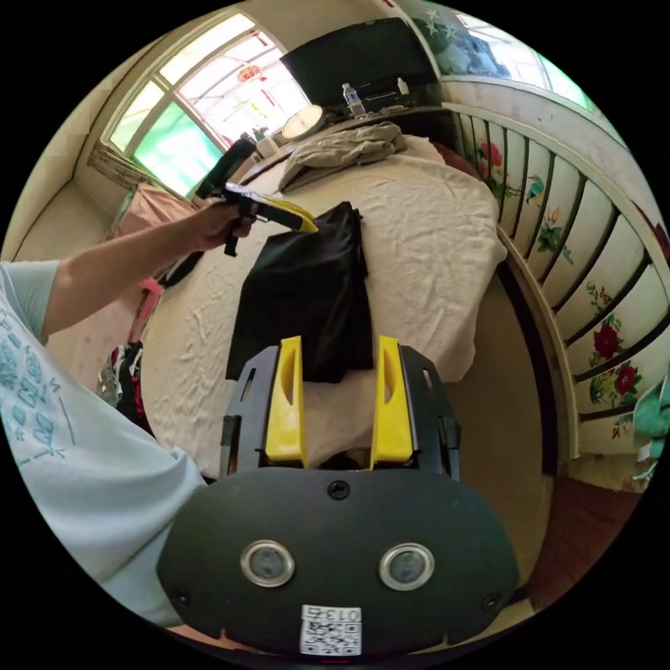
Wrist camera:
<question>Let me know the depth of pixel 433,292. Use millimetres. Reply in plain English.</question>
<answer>The camera sees pixel 433,292 at a depth of 203 millimetres.</answer>
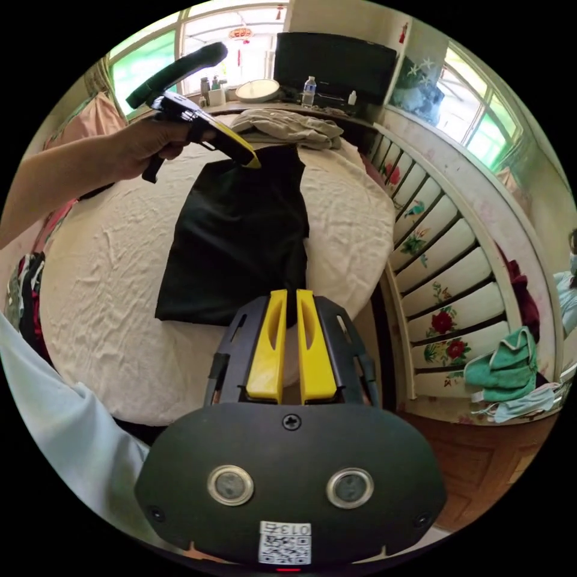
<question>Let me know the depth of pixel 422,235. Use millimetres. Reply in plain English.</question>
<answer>The camera sees pixel 422,235 at a depth of 610 millimetres.</answer>
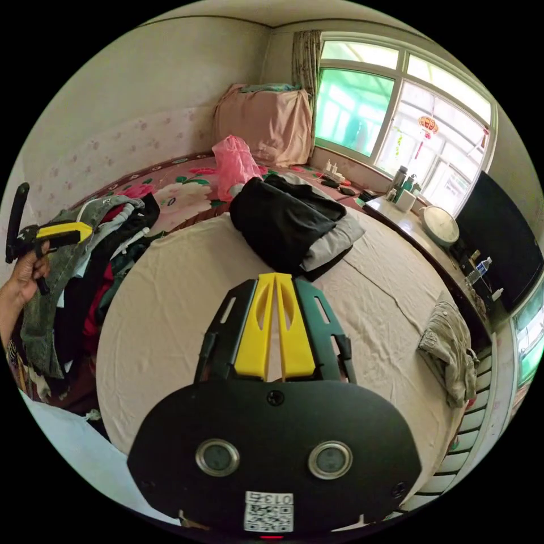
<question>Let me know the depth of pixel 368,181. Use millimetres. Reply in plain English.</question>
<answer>The camera sees pixel 368,181 at a depth of 1158 millimetres.</answer>
